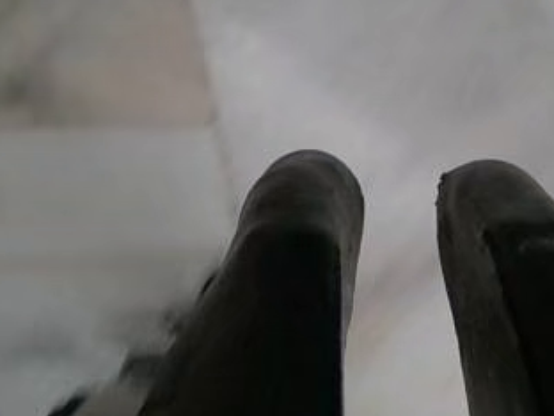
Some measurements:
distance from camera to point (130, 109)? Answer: Approx. 66.9 cm
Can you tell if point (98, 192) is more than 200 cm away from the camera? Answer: No
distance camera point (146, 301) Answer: Approx. 67.4 cm
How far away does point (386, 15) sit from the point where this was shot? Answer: Approx. 64.7 cm
